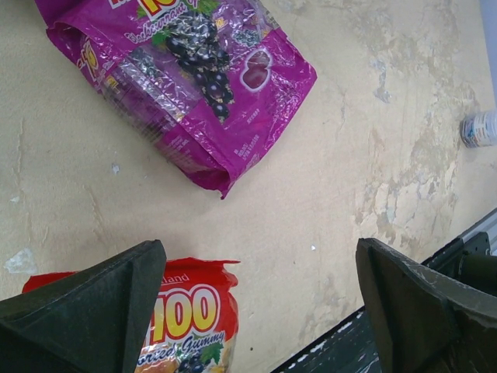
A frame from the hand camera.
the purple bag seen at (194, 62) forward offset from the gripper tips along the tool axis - 151 millimetres.
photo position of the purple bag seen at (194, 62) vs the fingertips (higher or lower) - Higher.
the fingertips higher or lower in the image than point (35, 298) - Higher.
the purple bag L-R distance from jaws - 54 millimetres left.
